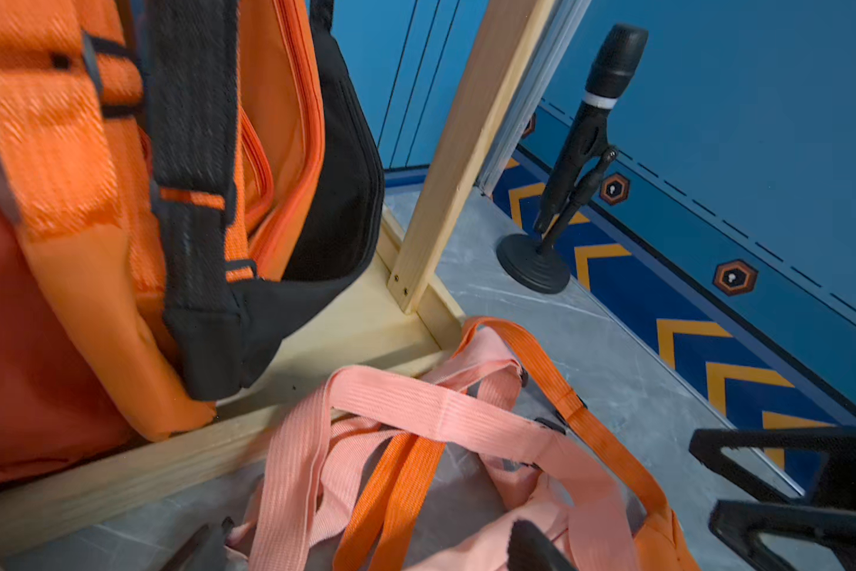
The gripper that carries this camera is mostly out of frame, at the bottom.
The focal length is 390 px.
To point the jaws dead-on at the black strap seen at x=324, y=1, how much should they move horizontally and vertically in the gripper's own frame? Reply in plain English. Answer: The sideways and vertical offset from the gripper's axis to the black strap seen at x=324, y=1 is 31 millimeters left and 149 millimeters up.
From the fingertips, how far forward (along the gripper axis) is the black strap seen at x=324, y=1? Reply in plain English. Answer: The approach-axis offset between the TCP and the black strap seen at x=324, y=1 is 272 millimeters.
